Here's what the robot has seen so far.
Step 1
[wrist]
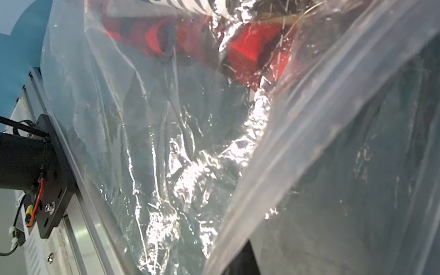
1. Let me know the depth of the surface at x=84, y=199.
336 millimeters
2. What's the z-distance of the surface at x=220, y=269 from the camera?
81 millimeters
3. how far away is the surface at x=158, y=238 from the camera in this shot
236 millimeters
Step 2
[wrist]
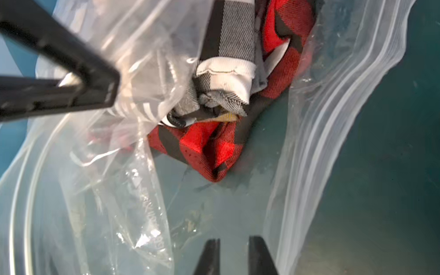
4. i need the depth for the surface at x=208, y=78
184 millimeters
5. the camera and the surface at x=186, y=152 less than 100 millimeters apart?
no
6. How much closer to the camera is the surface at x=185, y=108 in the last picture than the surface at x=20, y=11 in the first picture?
402 millimeters
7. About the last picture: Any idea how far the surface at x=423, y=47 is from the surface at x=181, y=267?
156 millimeters
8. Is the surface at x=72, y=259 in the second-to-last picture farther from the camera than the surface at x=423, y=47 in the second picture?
yes
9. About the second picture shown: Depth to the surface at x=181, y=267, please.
88 millimeters
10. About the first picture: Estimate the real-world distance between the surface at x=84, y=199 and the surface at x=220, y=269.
296 millimeters
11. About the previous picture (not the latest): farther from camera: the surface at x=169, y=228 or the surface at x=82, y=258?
the surface at x=82, y=258
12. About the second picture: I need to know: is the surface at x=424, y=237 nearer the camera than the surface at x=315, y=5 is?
yes
